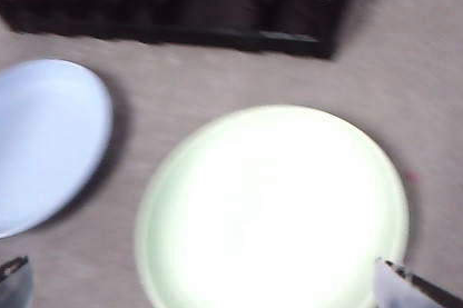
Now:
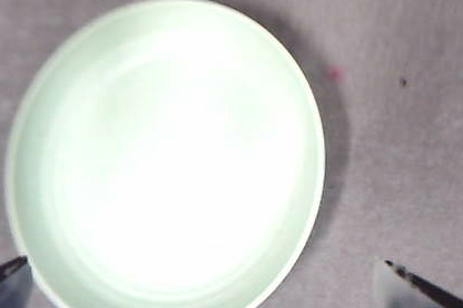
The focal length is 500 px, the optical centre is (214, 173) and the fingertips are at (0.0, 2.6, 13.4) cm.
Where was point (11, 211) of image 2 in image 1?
[140, 241]
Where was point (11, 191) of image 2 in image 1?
[142, 226]
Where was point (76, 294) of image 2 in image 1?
out of view
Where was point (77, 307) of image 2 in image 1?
out of view
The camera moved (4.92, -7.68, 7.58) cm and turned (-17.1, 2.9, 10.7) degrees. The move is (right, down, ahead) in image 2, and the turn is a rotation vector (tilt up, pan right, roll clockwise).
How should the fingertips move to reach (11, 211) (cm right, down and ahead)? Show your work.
Same point in image 1: (140, 241)
Lens distortion: small
Without the rotation = (140, 241) rotated by (17.1, -2.9, -10.7) degrees = (114, 107)
Disparity in y = 107 - 211 = -104 px
Pixels from centre = 107 - 173 = -66 px
Depth = (focal length * move down - pixels from centre * move ahead) / disparity = (500 * (-7.68) - (-66) * 7.58) / (-104) = (-3840 - (-500.28)) / (-104) = -3339.72 / (-104) = 32.1 cm
Right of the camera = (x - centre x) * depth / focal length = (11 - 214) * 32.1 / 500 = -13.0 cm
Down from the camera = (y - centre y) * depth / focal length = (211 - 173) * 32.1 / 500 = 2.4 cm
Offset = (right, down, depth) - fingertips = (-13.0, 2.4, 32.1) - (0.0, 2.6, 13.4) = (-13.0, -0.2, 18.7) cm
Between the fingers? no
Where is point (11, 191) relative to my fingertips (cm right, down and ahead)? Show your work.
Same point in image 1: (142, 226)
Lens distortion: small
Without the rotation = (142, 226) rotated by (17.1, -2.9, -10.7) degrees = (112, 91)
Disparity in x = 112 - 11 = 101 px
Pixels from centre = 112 - 214 = -102 px
Depth = (focal length * move right - pixels from centre * move ahead) / disparity = (500 * 4.92 - (-102) * 7.58) / 101 = (2460 - (-773.16)) / 101 = 3233.16 / 101 = 32.0 cm
Right of the camera = (x - centre x) * depth / focal length = (11 - 214) * 32.0 / 500 = -13.0 cm
Down from the camera = (y - centre y) * depth / focal length = (191 - 173) * 32.0 / 500 = 1.2 cm
Offset = (right, down, depth) - fingertips = (-13.0, 1.2, 32.0) - (0.0, 2.6, 13.4) = (-13.0, -1.4, 18.6) cm
Between the fingers? no
